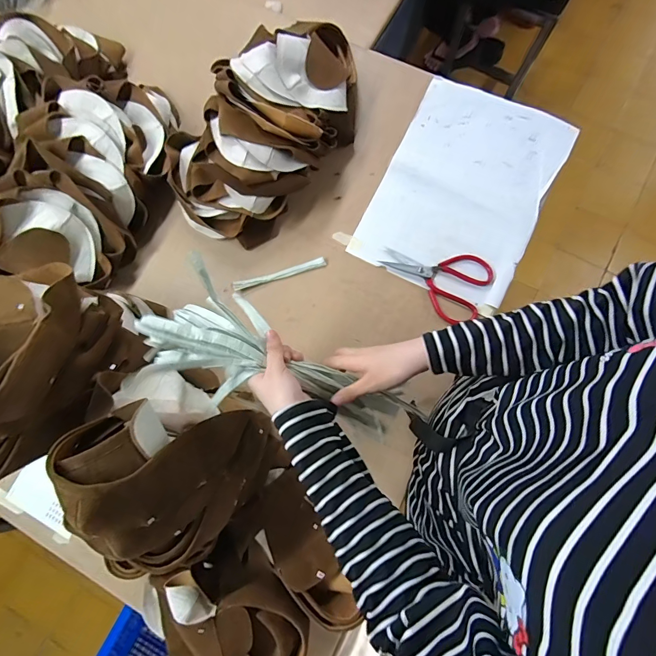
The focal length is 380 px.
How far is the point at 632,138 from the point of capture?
4.985ft

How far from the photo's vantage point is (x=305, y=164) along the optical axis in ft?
2.229

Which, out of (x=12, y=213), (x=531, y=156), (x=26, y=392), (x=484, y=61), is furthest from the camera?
(x=484, y=61)

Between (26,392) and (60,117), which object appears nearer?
(26,392)

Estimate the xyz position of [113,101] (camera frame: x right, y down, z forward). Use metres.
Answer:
(-0.402, -0.426, 0.696)

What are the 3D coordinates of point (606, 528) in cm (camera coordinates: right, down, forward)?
(15.8, 11.3, 21.6)

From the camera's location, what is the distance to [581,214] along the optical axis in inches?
58.91

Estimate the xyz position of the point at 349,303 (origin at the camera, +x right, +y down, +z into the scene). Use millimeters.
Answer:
(40, -48, 719)

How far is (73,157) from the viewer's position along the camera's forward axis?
64.1 cm

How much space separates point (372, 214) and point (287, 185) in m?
0.184

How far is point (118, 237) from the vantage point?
688 mm

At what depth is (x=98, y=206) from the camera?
65.8cm

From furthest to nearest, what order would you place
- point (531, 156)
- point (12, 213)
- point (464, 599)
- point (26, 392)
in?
1. point (531, 156)
2. point (12, 213)
3. point (26, 392)
4. point (464, 599)

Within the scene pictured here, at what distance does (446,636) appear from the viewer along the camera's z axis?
294mm

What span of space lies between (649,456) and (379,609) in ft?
0.825

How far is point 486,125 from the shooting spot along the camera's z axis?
0.762 m

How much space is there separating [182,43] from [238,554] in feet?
3.512

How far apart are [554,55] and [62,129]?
1.778 metres

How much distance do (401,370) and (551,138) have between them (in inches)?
24.71

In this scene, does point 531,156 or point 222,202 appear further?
point 531,156

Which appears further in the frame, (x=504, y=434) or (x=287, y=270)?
(x=287, y=270)

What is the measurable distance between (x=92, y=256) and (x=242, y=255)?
0.269m

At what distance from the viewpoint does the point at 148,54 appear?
0.848m
